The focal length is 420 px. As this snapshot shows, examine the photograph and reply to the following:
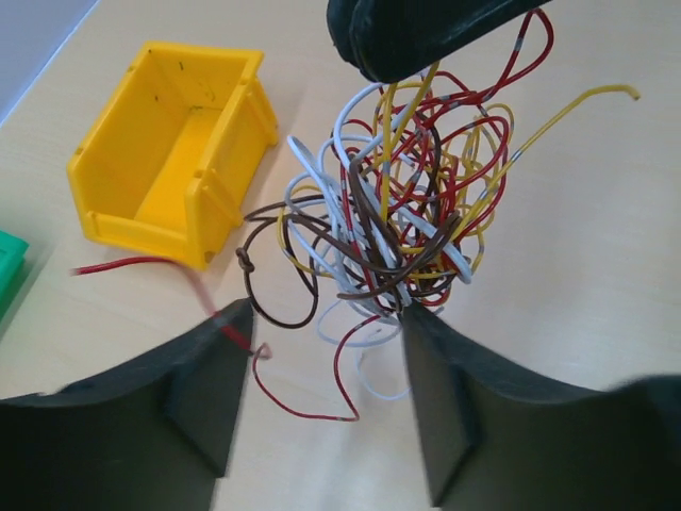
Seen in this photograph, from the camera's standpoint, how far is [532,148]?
349 millimetres

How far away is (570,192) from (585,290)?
0.270 ft

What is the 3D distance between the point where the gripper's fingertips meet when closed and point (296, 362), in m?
0.174

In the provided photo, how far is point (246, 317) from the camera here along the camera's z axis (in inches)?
5.55

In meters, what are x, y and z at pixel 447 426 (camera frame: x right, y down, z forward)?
(0.022, 0.036, 0.090)

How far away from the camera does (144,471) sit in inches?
2.76

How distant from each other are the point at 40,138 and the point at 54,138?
0.018 metres

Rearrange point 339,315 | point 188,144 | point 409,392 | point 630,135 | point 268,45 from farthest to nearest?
point 268,45
point 188,144
point 630,135
point 339,315
point 409,392

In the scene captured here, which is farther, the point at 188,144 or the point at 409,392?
the point at 188,144

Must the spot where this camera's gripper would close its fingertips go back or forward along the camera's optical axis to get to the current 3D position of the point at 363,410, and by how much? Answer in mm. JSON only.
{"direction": "forward", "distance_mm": 140}

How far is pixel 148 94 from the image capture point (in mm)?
369

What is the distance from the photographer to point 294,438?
290 millimetres

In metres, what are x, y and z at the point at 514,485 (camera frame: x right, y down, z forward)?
(0.026, 0.034, 0.062)

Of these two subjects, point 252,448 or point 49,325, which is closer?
point 252,448

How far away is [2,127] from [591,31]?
2.066 feet

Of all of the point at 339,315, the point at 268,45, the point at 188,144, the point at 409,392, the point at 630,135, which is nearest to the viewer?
the point at 409,392

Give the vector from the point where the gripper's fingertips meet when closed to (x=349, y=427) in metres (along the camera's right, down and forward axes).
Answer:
(0.010, 0.098, 0.138)

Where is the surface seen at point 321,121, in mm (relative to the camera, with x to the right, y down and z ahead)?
(-21, -133, 396)

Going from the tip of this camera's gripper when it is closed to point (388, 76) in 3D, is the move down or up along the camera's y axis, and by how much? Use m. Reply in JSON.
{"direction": "up", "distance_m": 0.049}

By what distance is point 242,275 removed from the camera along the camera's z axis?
0.346 meters

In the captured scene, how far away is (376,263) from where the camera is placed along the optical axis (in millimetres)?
141

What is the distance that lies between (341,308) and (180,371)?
239mm

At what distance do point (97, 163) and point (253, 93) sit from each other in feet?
0.458

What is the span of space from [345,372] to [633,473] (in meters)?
0.272

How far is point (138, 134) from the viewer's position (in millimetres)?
368

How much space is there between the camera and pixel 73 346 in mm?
345

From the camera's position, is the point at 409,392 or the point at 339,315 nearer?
the point at 409,392
